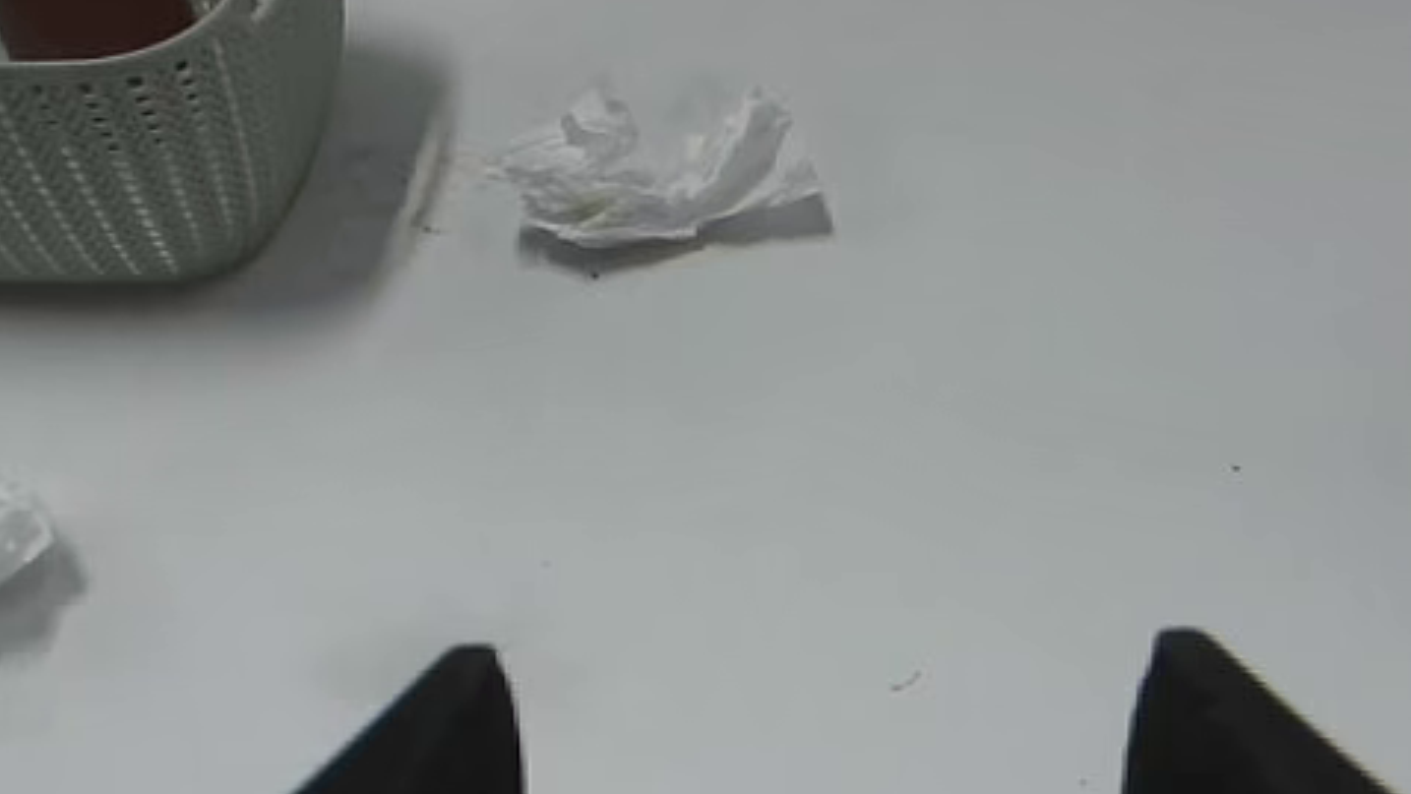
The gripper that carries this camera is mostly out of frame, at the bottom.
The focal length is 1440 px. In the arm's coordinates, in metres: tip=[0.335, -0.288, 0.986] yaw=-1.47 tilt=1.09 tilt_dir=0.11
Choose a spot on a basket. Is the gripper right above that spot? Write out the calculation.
Basket: pixel (166, 131)
Where the gripper would land: below the picture
Error right in the picture ~ -0.167 m
Error up in the picture ~ 0.243 m
Picture right, in the arm's axes = (cos(yaw), sin(yaw)) = (cos(-1.47), sin(-1.47)) = (0.101, -0.995)
Picture up, in the arm's axes = (-sin(yaw), cos(yaw)) = (0.995, 0.101)
Move = error right * picture right + error up * picture up = -0.167 * (0.101, -0.995) + 0.243 * (0.995, 0.101) = (0.225, 0.191) m
Goal = tip + move = (0.335, -0.288) + (0.225, 0.191) = (0.560, -0.097) m
Distance to move = sqrt(0.225**2 + 0.191**2) = 0.295 m
Lined up (within 0.02 m)? 0.295 >= 0.02, so no
